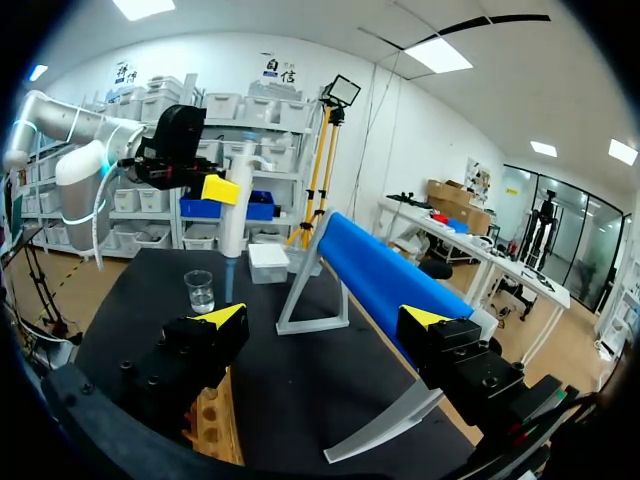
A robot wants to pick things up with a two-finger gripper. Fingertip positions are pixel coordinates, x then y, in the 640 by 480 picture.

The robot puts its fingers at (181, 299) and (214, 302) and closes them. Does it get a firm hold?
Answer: No

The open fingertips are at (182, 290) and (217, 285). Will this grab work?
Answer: Yes

